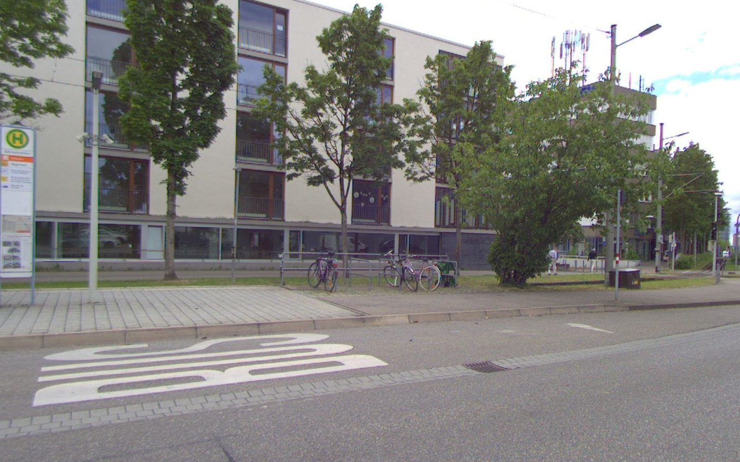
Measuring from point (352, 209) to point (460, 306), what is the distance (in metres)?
21.7

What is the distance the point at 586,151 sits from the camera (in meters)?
13.5

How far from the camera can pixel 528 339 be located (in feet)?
27.7

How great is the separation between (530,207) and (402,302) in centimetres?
617

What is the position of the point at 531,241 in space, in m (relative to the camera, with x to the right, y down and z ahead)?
(5.19, 0.33, 16.38)

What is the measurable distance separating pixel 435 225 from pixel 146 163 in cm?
1558

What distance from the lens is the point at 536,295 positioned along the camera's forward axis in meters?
13.2

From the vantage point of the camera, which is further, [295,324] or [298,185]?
[298,185]

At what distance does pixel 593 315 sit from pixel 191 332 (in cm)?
844

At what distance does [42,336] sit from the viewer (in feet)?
22.7

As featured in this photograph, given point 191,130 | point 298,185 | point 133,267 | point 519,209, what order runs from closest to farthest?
1. point 519,209
2. point 191,130
3. point 133,267
4. point 298,185

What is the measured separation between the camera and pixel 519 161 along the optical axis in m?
13.6

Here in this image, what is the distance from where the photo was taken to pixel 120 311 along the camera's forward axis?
8.66 m

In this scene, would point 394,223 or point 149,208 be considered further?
point 394,223

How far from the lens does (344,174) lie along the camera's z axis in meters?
23.8

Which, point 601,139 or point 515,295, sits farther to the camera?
point 601,139

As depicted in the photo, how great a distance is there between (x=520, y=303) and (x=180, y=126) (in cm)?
1277

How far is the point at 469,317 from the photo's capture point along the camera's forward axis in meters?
10.5

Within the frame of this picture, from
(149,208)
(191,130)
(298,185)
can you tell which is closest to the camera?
(191,130)

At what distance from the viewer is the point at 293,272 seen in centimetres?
2063

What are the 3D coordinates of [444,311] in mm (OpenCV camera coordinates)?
(1526, 1592, 10400)

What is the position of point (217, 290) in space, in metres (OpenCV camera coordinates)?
(-3.47, 1.31, 11.68)

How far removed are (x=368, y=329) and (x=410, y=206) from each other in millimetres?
22337
